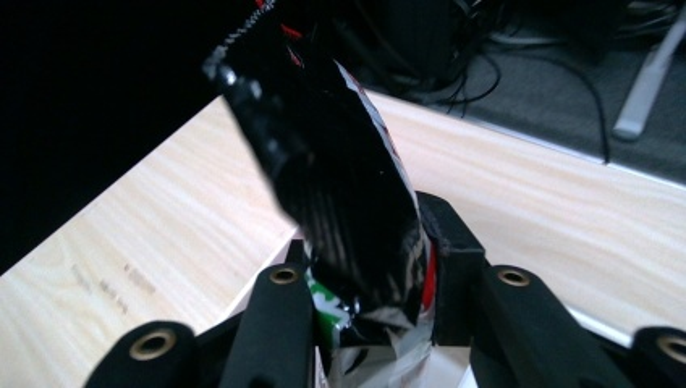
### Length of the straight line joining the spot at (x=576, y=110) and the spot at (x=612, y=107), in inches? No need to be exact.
4in

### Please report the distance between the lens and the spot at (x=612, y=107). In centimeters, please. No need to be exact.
113cm

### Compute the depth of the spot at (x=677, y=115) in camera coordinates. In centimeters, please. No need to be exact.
106cm

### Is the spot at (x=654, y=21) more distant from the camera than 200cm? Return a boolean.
false

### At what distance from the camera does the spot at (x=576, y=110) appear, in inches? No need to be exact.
45in

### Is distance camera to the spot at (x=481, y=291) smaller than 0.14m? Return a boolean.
true

